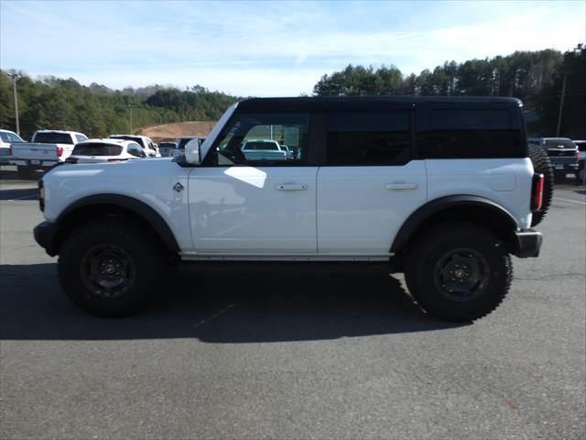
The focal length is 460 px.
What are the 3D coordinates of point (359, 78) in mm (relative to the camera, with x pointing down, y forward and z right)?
(-2809, 9172, 1318)

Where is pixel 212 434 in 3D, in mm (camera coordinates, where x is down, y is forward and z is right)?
(1220, 2637, -457)

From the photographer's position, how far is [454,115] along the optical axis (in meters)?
4.23

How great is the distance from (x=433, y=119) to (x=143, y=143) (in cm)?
2028

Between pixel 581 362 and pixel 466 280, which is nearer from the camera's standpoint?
pixel 581 362

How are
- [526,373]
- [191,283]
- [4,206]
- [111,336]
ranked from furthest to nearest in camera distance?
[4,206] > [191,283] > [111,336] > [526,373]

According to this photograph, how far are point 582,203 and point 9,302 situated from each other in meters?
14.9

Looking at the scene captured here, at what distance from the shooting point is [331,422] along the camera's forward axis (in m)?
2.75

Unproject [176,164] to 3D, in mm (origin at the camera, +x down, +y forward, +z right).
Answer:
(-537, 4480, -1132)

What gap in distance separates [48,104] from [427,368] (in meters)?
69.2

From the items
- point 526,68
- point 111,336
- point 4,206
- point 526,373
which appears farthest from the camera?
point 526,68

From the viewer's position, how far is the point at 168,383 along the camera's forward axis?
10.5 feet

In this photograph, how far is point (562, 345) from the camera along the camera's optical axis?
3812mm

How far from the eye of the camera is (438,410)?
2.88m

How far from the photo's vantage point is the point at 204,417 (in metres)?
2.80

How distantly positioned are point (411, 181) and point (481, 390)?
6.06 ft

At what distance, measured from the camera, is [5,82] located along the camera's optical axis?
206 ft

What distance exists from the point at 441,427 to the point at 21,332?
3.57 m

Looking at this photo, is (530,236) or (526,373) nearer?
(526,373)

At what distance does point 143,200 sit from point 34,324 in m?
1.52

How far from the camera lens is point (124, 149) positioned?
1433cm

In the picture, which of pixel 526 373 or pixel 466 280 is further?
pixel 466 280

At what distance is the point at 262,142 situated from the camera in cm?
445
